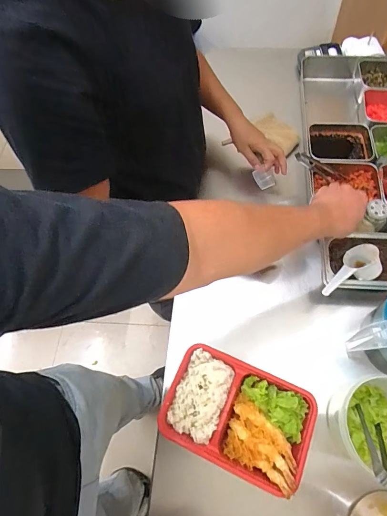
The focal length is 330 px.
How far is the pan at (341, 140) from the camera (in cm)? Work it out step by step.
Endpoints: (309, 141), (371, 143)
Physical size ≈ 13.7 cm
Size in pixels = √((371 - 309)² + (143 - 141)²) = 62 px
Distance from the camera = focal length · physical size / size in pixels = 330 · 13.7 / 62 = 72.9 cm
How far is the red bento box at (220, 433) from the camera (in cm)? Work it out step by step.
Endpoints: (171, 383), (308, 452)
Physical size ≈ 23.5 cm
Size in pixels = √((308 - 171)² + (452 - 383)²) = 153 px
Distance from the camera = focal length · physical size / size in pixels = 330 · 23.5 / 153 = 50.7 cm
